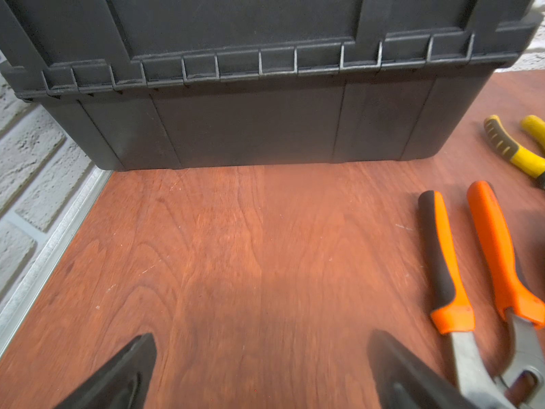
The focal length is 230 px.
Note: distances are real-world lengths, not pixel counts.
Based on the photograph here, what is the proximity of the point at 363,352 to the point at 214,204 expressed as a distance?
0.171m

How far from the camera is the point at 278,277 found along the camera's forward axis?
18.1cm

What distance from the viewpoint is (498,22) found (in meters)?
0.151

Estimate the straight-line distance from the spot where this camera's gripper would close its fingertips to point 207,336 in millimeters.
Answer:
85

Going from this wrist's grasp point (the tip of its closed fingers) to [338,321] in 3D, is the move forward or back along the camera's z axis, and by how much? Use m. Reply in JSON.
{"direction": "forward", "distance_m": 0.065}

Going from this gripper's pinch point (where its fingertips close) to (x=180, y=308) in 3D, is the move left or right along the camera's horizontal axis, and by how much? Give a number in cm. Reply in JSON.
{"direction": "left", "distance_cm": 6.8}

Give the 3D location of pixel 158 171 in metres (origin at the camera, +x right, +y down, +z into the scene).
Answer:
(-0.138, -0.037, 0.272)

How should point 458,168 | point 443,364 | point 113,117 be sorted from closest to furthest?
1. point 443,364
2. point 113,117
3. point 458,168

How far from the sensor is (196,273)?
0.620 feet

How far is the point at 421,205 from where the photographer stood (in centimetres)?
20.2

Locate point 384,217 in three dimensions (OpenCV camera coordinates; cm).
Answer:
(10.0, 1.1, 20.9)

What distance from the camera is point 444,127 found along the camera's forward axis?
0.709 ft

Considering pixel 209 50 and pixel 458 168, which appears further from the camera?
pixel 458 168

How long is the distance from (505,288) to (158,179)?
0.316 m

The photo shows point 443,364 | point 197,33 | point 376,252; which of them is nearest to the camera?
point 443,364

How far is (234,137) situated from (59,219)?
229 mm

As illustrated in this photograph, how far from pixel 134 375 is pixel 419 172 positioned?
27.1 cm

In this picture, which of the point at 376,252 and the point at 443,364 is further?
the point at 376,252

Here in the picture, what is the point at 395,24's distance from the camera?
157 millimetres

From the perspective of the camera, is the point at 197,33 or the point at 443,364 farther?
the point at 197,33

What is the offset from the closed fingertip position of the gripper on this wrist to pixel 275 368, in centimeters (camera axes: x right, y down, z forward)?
(0.5, 4.6, 5.0)

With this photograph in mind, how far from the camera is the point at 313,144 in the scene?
23.5cm

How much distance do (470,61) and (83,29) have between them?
271 millimetres

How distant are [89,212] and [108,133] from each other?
0.086 meters

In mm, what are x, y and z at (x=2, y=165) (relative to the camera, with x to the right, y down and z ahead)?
(-262, -36, 213)

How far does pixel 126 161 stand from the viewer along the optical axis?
0.265 metres

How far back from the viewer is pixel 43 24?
15.9 cm
